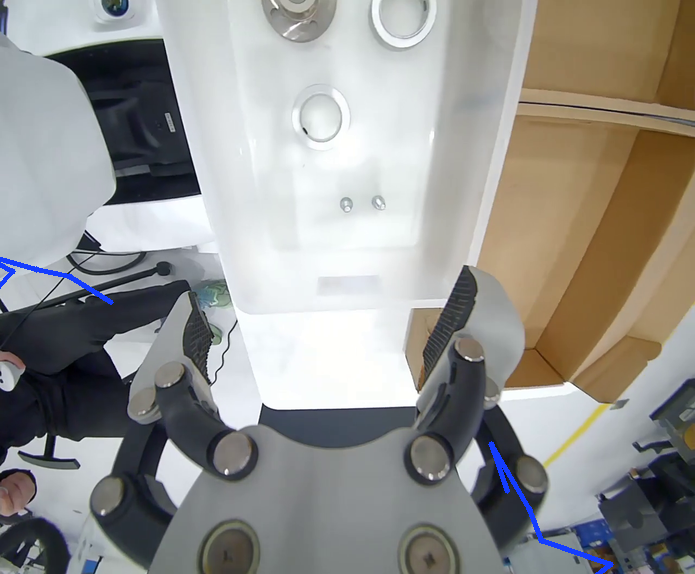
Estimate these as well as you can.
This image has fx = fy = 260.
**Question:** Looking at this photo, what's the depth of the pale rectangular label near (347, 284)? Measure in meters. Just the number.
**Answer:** 0.251

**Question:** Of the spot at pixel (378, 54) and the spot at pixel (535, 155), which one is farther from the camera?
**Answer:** spot at pixel (535, 155)

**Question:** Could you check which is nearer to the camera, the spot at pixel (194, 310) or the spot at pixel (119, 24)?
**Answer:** spot at pixel (194, 310)

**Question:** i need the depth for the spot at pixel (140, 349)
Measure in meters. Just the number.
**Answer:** 1.303

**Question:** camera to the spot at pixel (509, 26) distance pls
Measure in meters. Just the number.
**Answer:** 0.132

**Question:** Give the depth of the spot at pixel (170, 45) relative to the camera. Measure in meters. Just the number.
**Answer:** 0.129

